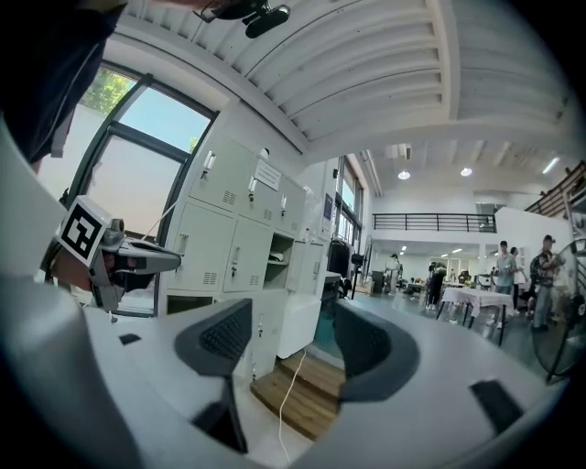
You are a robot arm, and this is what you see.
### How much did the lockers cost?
The photo doesn't show any price for the lockers, so I can't tell.

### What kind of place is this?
A large indoor workspace with a high ceiling

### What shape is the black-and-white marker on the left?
The marker is square.

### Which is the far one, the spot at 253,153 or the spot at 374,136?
The spot at 374,136

